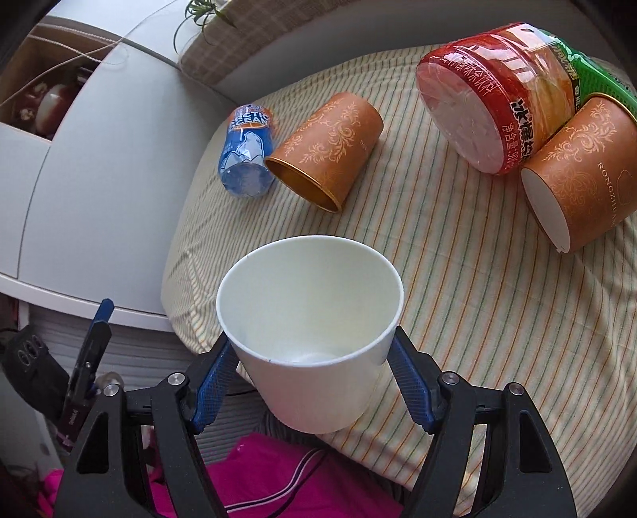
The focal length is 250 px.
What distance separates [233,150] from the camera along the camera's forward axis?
223 mm

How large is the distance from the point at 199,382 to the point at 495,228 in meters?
0.17

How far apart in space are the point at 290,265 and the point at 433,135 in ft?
0.49

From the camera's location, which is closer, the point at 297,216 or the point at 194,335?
the point at 297,216

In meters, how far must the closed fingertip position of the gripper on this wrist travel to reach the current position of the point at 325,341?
0.02

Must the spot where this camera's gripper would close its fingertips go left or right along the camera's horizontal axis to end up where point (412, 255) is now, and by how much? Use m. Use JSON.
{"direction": "right", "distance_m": 0.063}

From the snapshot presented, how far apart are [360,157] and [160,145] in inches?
20.88

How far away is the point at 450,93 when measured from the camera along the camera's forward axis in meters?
0.09

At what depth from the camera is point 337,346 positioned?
5.70 inches

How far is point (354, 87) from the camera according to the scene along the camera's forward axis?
22.5cm

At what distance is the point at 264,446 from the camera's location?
346 mm

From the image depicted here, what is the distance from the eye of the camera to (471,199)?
5.12 inches

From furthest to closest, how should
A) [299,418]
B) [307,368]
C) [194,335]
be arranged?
1. [194,335]
2. [299,418]
3. [307,368]

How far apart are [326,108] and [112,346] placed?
688 mm

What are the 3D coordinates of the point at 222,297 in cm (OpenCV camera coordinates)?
(-3.8, 1.3, 9.7)

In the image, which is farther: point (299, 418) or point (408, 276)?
point (408, 276)

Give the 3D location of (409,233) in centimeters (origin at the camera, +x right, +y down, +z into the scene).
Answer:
(6.4, -2.1, 15.5)

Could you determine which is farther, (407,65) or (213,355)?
(407,65)

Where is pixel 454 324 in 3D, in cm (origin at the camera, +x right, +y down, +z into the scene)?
(8.2, 3.4, 12.3)

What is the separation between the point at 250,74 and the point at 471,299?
1.941 feet

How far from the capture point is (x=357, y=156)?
0.528ft

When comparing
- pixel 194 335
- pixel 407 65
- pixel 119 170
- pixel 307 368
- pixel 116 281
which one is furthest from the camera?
pixel 116 281

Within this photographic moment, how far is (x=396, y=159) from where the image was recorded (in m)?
0.17

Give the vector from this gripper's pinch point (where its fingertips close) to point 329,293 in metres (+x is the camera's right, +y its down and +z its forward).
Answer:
(0.007, -0.022, 0.001)

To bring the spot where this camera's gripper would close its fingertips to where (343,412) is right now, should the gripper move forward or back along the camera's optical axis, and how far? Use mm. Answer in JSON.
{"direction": "back", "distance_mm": 28}

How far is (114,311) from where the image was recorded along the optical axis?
433 mm
